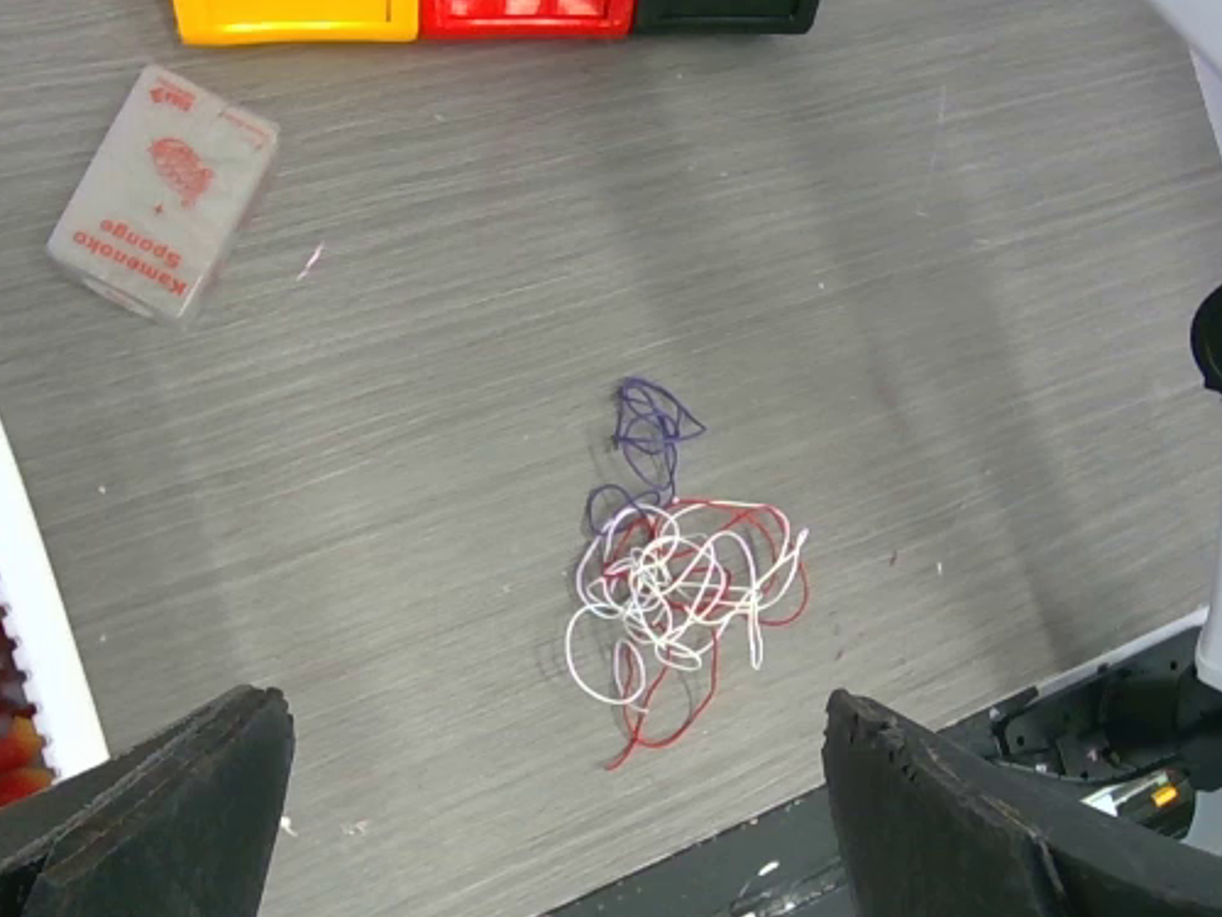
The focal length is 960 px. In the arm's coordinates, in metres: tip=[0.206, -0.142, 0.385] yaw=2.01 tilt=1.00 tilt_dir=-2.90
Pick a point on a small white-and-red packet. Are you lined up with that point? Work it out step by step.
Small white-and-red packet: pixel (164, 196)
Where the gripper would land if lowered vertically: (356, 688)
Offset right in the image ~ -0.099 m
Offset up in the image ~ 0.238 m
Image right, in the arm's axes = (cos(yaw), sin(yaw)) = (cos(2.01), sin(2.01)) = (-0.425, 0.905)
Image up, in the arm's axes = (-sin(yaw), cos(yaw)) = (-0.905, -0.425)
Move = offset right * image right + offset up * image up = -0.099 * (-0.425, 0.905) + 0.238 * (-0.905, -0.425) = (-0.173, -0.191) m
Target = tip + move = (0.206, -0.142) + (-0.173, -0.191) = (0.033, -0.333) m
Length of the move = sqrt((-0.173)**2 + (-0.191)**2) = 0.258 m
Lined up (within 0.02 m)? 0.258 >= 0.02, so no
